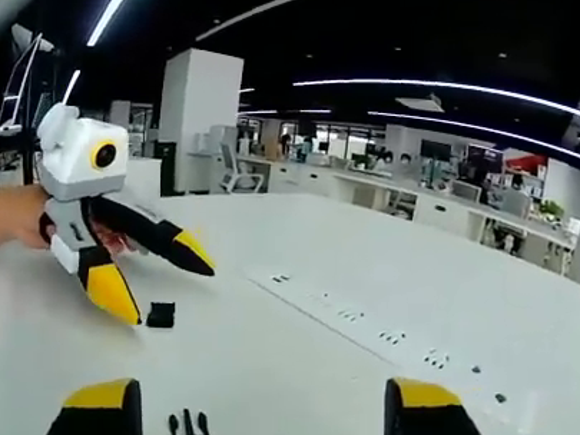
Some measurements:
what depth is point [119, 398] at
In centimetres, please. Looks like 7.6 centimetres.
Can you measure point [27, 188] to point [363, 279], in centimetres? My estimate is 37.9 centimetres.
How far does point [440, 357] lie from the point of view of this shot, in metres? 0.199 metres from the camera.
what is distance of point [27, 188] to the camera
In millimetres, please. The depth is 220 millimetres.
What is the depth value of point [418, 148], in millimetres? Point [418, 148] sits about 4480 millimetres away.
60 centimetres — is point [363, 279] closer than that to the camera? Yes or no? yes
